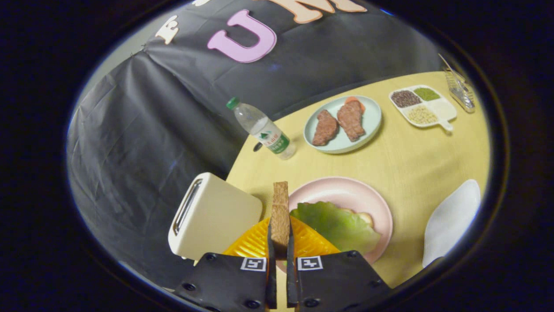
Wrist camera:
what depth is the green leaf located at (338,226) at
approx. 0.163 m
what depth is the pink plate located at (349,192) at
approx. 0.214 m
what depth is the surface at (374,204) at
approx. 0.170 m
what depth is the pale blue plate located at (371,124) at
approx. 0.273 m
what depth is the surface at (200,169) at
approx. 0.680 m
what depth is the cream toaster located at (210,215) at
approx. 0.221 m
